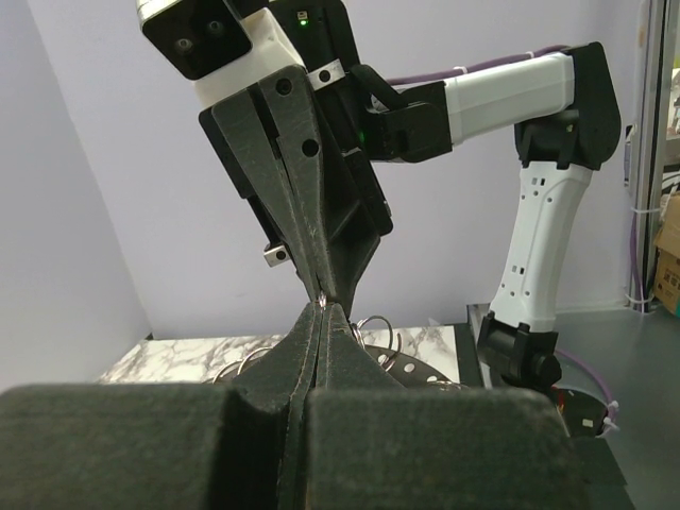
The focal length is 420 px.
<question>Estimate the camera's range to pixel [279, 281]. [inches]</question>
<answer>35.1 in</answer>
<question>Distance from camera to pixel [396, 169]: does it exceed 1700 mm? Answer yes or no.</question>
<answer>no</answer>
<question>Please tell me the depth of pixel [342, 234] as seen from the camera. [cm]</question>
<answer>20.8 cm</answer>
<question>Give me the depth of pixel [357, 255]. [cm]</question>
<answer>21.7 cm</answer>
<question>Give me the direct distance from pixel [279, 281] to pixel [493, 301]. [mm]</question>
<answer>494 mm</answer>
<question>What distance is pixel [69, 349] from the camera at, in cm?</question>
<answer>78.5 cm</answer>
